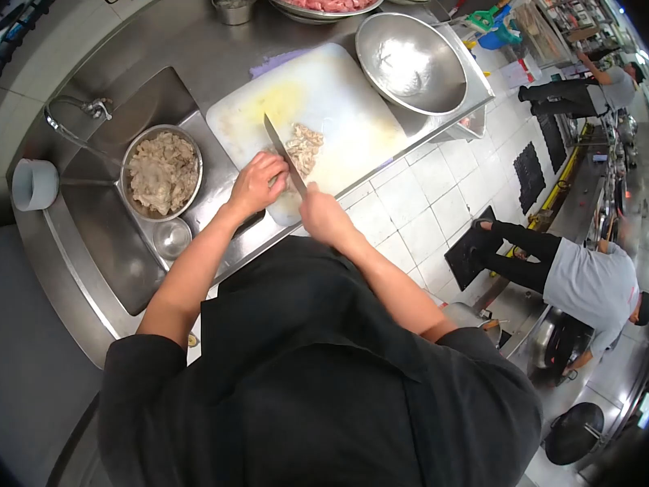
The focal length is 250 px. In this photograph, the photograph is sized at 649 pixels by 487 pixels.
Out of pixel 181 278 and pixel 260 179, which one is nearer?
pixel 181 278

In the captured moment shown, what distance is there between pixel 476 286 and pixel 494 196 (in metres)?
0.764

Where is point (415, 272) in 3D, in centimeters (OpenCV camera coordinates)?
(63.9, 20.1, 165.6)

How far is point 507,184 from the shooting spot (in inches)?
67.11

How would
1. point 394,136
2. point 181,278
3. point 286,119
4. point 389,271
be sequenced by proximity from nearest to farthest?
point 181,278 → point 389,271 → point 286,119 → point 394,136

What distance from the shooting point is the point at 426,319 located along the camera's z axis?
37.1 cm

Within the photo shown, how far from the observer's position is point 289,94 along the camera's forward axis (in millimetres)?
500

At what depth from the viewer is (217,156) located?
83.1 cm

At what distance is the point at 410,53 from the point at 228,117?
0.554 metres

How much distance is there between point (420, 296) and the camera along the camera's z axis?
397 millimetres

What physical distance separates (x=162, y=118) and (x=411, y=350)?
98.7 cm

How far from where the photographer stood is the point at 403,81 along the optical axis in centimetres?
56.6

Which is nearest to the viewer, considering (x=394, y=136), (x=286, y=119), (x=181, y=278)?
(x=181, y=278)

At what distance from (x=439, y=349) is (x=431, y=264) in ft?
5.171

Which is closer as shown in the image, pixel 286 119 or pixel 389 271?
pixel 389 271

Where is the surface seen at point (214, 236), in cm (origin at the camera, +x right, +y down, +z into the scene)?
(-19.9, -1.1, 42.0)

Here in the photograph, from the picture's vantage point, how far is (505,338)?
1.054 m

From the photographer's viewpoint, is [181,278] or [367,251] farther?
[367,251]

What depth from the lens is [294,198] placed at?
546 mm

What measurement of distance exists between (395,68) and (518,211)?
2.002 metres

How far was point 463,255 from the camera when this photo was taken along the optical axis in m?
1.742

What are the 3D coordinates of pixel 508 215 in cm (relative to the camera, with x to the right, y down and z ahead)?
(158.1, -21.8, 170.1)

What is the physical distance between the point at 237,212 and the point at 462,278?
1856mm
